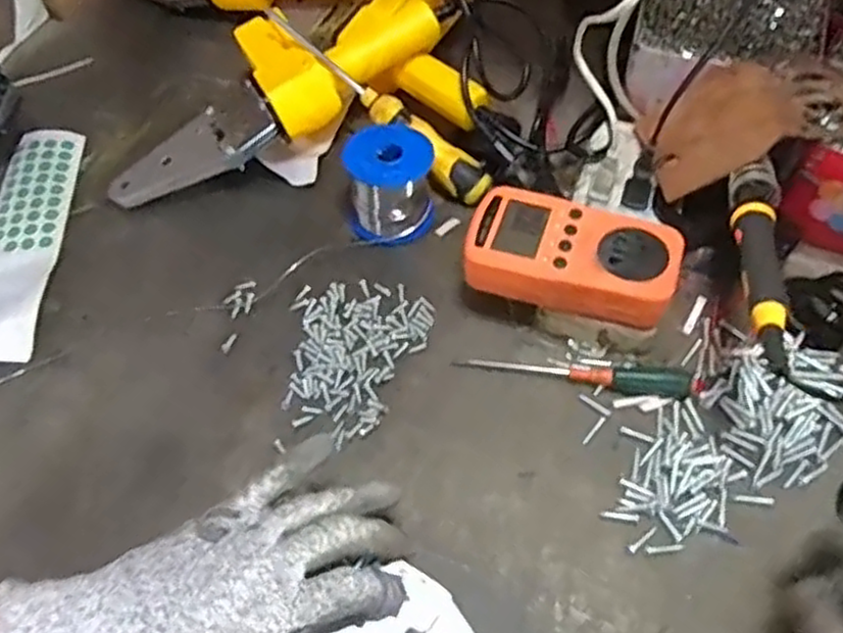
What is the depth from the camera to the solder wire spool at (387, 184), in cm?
53.5
